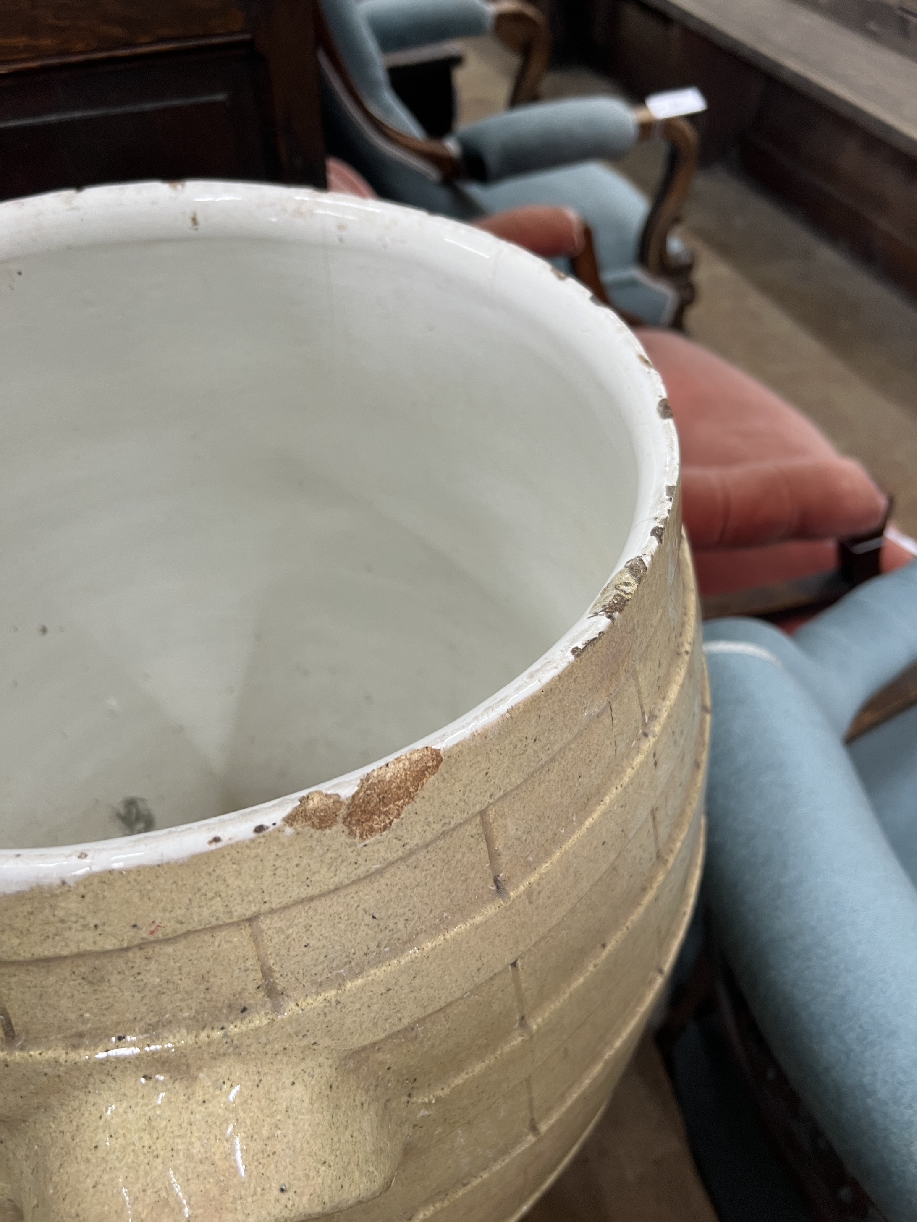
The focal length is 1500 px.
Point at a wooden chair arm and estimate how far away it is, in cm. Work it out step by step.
Location: (668, 192)
Edges: (664, 276), (672, 118)
Size in pixels = √((672 − 664)² + (276 − 118)²) = 158 px
Real size ≈ 27.0 cm
Depth = focal length × real size / size in pixels = 1500 × 27.0 / 158 = 256.3 cm
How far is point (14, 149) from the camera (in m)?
1.415
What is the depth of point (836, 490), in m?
1.863
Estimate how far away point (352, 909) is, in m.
0.971
